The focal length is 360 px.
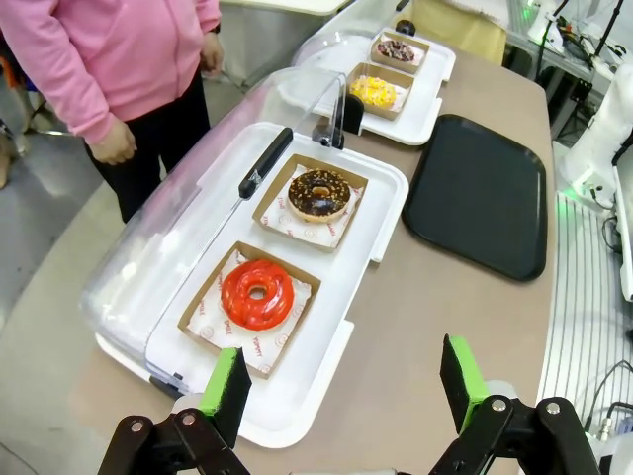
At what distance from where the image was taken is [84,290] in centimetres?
28.5

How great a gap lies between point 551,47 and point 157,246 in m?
1.878

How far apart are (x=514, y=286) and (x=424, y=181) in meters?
0.236

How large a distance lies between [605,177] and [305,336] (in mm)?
906

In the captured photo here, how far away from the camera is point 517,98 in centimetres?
79.3

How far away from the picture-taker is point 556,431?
0.074m

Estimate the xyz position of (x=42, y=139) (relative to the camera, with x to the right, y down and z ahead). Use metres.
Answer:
(-1.889, -0.714, 1.876)

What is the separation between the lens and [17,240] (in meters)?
1.473

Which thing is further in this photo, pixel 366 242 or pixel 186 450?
pixel 366 242

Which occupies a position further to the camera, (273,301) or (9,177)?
(9,177)

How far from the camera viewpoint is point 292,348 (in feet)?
1.423

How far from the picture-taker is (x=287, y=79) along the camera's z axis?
458 millimetres

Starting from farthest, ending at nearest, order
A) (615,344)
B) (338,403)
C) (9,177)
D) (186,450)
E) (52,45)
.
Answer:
1. (9,177)
2. (615,344)
3. (52,45)
4. (338,403)
5. (186,450)

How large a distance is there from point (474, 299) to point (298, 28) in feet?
6.873

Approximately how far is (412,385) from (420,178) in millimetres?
351

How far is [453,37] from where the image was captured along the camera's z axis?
1.489m

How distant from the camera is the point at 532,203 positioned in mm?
602

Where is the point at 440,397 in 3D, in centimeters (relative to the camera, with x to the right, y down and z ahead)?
(16.1, 20.0, 41.6)

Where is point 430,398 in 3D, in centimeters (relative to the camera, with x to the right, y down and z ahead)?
(14.7, 19.9, 41.5)

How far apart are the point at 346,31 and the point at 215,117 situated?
1511mm

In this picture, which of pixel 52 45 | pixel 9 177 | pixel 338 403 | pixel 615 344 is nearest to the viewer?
pixel 338 403

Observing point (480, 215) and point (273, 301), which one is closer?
point (273, 301)

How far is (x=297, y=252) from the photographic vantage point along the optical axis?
508 millimetres
